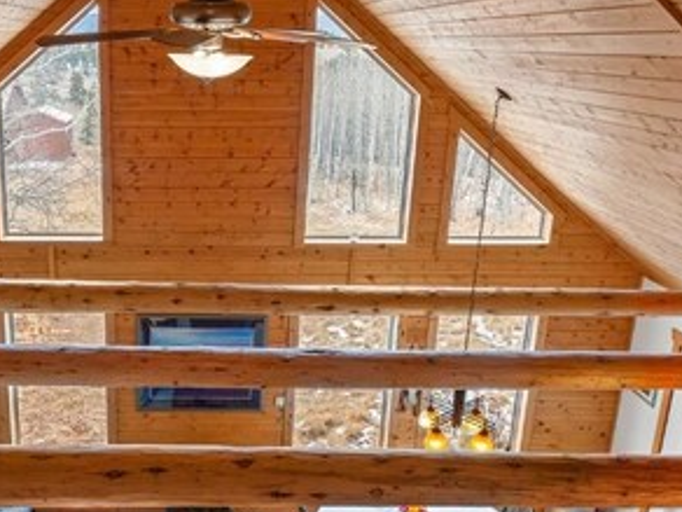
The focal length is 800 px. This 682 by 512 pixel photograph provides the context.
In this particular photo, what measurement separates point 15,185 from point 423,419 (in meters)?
4.12

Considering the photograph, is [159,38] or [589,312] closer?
[159,38]

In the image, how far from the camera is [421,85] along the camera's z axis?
7122 millimetres

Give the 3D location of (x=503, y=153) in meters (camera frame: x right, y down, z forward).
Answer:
(1.35, -0.88, 7.35)

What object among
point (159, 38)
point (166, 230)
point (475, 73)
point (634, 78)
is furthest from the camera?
point (166, 230)

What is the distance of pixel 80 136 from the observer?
675 cm

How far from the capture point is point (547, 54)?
419 centimetres

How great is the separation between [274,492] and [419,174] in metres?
4.58

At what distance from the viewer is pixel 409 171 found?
289 inches

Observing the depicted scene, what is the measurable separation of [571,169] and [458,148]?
55.0 inches

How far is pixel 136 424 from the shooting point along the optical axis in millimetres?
7333

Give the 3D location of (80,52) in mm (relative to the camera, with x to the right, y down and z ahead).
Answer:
(-2211, -1730, 6613)

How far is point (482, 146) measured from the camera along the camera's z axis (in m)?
7.37

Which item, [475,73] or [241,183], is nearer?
[475,73]

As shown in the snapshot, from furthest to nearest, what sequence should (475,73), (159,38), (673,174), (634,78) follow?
1. (475,73)
2. (673,174)
3. (634,78)
4. (159,38)

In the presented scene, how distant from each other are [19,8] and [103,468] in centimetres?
377

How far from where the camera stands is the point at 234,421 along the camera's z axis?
296 inches

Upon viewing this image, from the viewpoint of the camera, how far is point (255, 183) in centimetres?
707

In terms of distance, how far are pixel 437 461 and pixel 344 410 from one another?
4584 mm

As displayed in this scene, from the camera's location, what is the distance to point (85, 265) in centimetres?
693

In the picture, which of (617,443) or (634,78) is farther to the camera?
(617,443)

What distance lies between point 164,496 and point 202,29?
1794 millimetres

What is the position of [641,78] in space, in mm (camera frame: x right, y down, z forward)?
(1188, -715, 3579)
